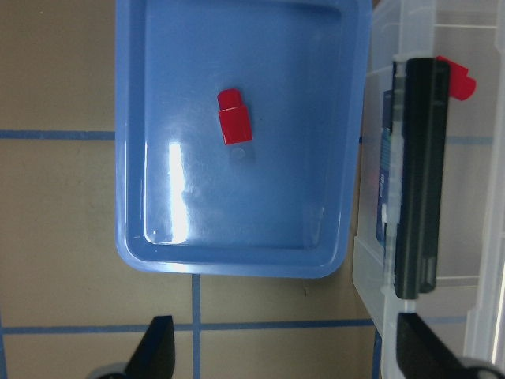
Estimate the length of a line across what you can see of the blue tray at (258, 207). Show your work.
Real size: about 24.0 cm
Edge pixels: (116, 138), (357, 138)
Size in the image = 357 - 116 = 241 px
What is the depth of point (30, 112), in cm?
37.1
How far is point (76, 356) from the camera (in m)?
0.42
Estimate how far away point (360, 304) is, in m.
0.45
